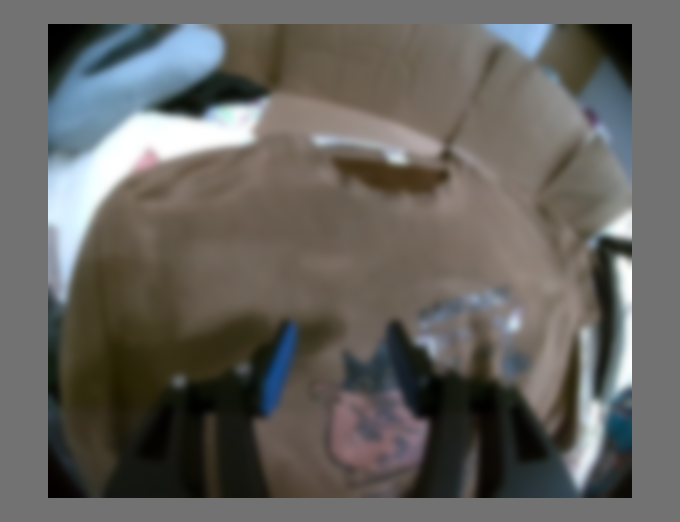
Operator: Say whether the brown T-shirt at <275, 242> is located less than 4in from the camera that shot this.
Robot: no
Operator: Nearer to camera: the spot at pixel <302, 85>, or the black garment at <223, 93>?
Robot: the black garment at <223, 93>
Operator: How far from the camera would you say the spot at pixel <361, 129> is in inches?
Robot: 11.0in
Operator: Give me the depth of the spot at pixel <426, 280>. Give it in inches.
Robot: 6.7in
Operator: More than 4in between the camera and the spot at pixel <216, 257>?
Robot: yes
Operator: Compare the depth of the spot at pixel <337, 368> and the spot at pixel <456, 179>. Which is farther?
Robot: the spot at pixel <456, 179>
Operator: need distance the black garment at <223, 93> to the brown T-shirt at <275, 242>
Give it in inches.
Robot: 8.1in
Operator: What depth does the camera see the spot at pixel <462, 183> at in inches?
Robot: 8.8in
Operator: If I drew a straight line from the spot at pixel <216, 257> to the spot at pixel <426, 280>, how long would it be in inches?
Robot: 6.3in
